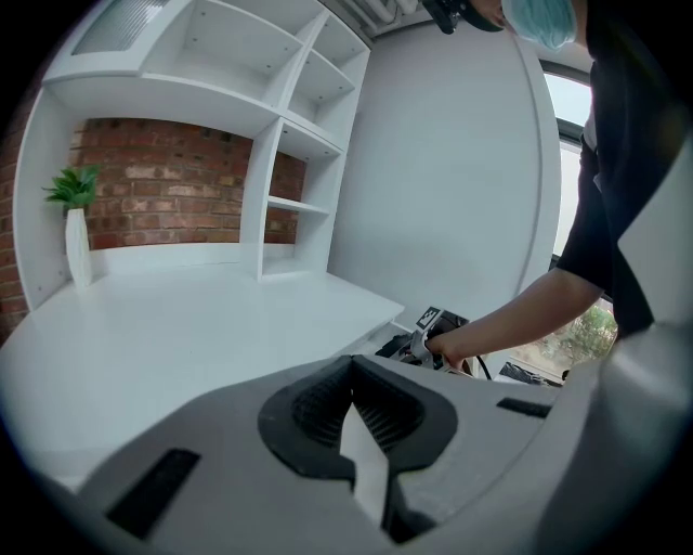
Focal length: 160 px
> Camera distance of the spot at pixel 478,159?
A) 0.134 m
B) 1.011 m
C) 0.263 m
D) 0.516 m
D)
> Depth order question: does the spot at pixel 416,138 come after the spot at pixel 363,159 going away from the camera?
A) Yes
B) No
B)
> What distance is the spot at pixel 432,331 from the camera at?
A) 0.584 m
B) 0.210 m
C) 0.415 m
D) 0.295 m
D)
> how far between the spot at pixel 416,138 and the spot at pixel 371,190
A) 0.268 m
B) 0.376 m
B)
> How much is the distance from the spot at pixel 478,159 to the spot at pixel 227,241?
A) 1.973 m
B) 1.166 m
B)
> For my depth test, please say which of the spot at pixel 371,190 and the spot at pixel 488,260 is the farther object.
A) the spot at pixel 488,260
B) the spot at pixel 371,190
B)
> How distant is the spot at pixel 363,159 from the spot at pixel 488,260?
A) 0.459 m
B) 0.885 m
B)
